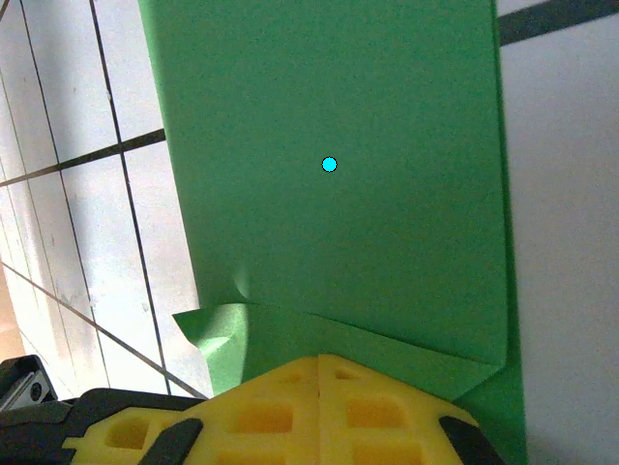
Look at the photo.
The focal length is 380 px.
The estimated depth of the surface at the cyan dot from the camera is 3.1 in.
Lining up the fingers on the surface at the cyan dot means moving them 0.1 in right and 2.0 in up.
